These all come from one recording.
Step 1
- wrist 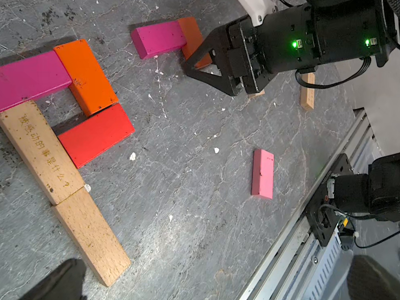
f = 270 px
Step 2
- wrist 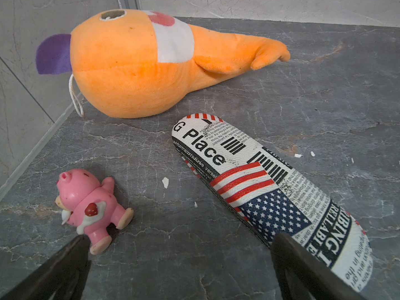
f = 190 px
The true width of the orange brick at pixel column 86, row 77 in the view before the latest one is 1 in.
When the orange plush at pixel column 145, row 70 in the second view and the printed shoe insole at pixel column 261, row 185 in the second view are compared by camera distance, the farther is the orange plush.
